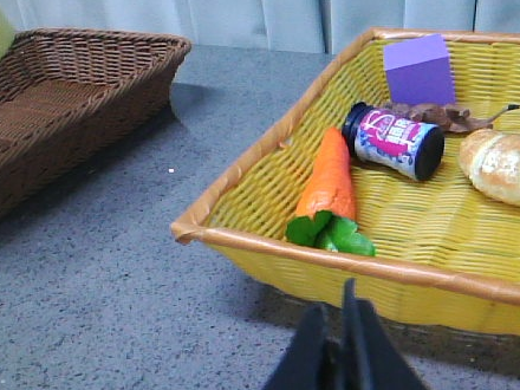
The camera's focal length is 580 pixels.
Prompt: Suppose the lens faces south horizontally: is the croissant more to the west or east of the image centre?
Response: west

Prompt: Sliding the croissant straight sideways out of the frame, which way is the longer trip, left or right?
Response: left

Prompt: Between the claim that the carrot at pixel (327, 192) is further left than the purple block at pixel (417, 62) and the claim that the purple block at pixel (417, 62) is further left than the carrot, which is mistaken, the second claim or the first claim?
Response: the second claim

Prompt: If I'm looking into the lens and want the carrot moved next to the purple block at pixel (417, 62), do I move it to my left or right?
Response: left

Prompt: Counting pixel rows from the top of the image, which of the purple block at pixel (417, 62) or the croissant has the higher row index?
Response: the croissant

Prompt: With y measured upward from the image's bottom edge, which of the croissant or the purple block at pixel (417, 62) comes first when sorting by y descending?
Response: the purple block

